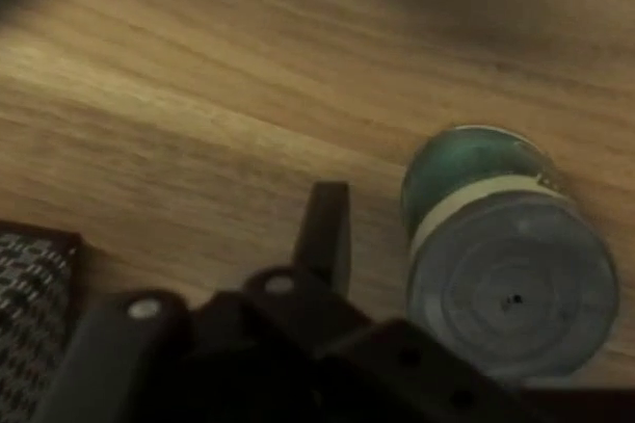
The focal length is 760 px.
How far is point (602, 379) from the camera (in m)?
0.236
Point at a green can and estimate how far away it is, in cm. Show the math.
Pixel: (512, 269)
Opposite edges: (410, 257), (605, 246)
Apparent size = √((605 − 410)² + (257 − 246)²) = 195 px
True size ≈ 4.1 cm
Depth = focal length × true size / apparent size = 760 × 4.1 / 195 = 16.0 cm
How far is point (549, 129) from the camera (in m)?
0.218
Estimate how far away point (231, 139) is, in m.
0.217
